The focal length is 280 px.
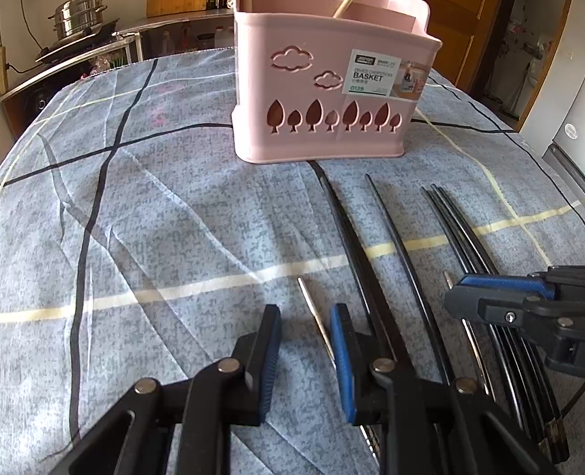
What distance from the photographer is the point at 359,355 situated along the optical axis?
0.082 metres

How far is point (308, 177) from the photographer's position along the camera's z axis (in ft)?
0.621

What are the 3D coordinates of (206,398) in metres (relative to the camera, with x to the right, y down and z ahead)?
(-0.023, 0.042, 0.062)

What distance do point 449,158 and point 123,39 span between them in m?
1.123

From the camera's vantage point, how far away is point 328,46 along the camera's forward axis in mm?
139

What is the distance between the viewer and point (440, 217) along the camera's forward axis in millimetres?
177

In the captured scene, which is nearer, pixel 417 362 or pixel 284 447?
pixel 284 447

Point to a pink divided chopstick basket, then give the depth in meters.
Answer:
(330, 85), 0.165 meters

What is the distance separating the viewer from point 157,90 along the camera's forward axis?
279 mm

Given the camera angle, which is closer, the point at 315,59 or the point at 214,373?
the point at 214,373

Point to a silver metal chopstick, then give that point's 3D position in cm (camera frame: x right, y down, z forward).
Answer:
(314,314), at (1.0, 3.7, 12.8)

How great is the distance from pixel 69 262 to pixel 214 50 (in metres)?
0.435

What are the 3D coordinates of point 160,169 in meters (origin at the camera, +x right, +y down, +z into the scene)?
(-0.098, -0.050, 0.184)

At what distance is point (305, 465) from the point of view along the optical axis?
85 millimetres

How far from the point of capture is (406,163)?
0.214 meters

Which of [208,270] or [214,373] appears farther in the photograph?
[208,270]

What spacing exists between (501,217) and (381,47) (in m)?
0.165

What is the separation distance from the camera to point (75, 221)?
149 mm

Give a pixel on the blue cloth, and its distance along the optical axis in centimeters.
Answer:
(149, 224), 15.2 centimeters

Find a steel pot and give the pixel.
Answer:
(77, 19)

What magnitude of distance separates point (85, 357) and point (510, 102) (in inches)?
171.90
